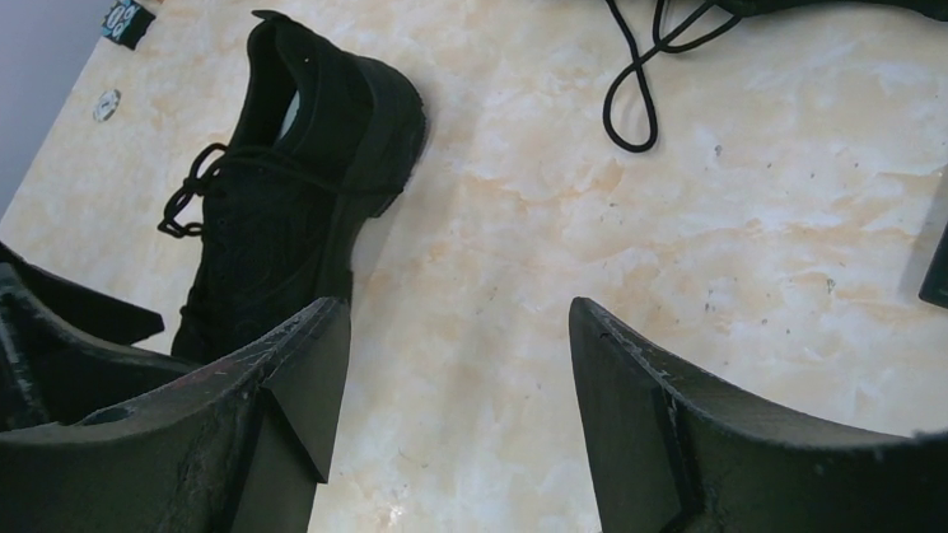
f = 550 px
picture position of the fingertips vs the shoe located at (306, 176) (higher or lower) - lower
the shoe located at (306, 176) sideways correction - left 86 mm
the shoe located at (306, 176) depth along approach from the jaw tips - 140 mm
